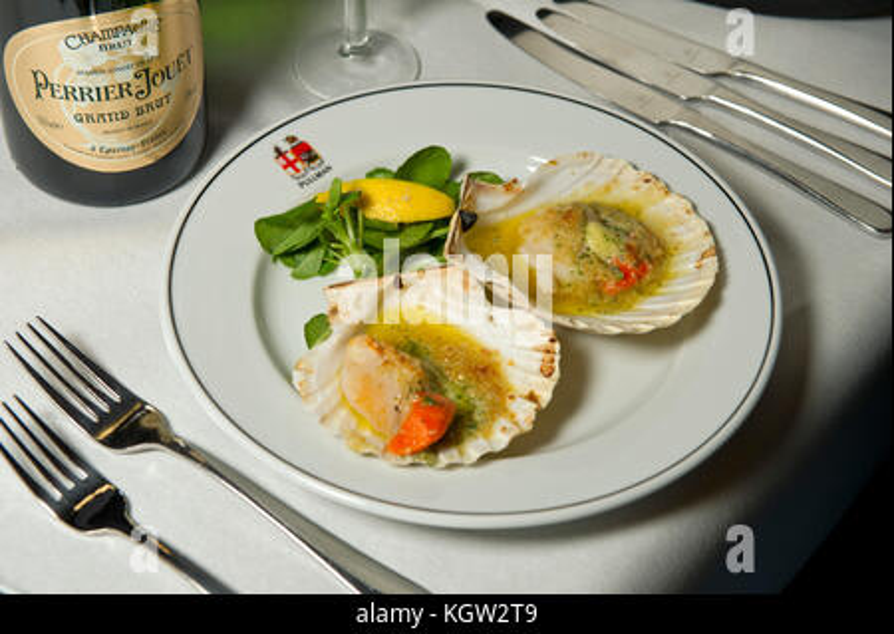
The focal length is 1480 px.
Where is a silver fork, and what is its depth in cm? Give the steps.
Position in the image: (153, 432)
Edge pixels: (6, 344), (424, 591)
Span in the image = √((424 − 6)² + (591 − 344)²) = 486 px
Physical span ≈ 19.8 cm
Distance from the camera = focal length × physical span ÷ span in the image = 1480 × 19.8 ÷ 486 = 60.3 cm
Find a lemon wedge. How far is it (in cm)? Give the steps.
Position in the image: (398, 201)
Edge pixels: (318, 195), (453, 207)
Span in the image = √((453 − 318)² + (207 − 195)²) = 136 px
Physical span ≈ 6.1 cm
Distance from the camera = focal length × physical span ÷ span in the image = 1480 × 6.1 ÷ 136 = 66.4 cm
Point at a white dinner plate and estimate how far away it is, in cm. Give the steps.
Position in the image: (598, 386)
Edge pixels: (169, 261), (765, 368)
Span in the image = √((765 − 169)² + (368 − 261)²) = 606 px
Physical span ≈ 25.8 cm
Distance from the camera = focal length × physical span ÷ span in the image = 1480 × 25.8 ÷ 606 = 63.0 cm
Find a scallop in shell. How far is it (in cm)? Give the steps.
Position in the image: (602, 235)
Edge pixels: (455, 217), (716, 271)
Span in the image = √((716 − 455)² + (271 − 217)²) = 267 px
Physical span ≈ 12.0 cm
Distance from the camera = focal length × physical span ÷ span in the image = 1480 × 12.0 ÷ 267 = 66.5 cm
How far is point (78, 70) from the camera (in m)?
0.625
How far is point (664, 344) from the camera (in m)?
0.647
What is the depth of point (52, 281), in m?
0.671
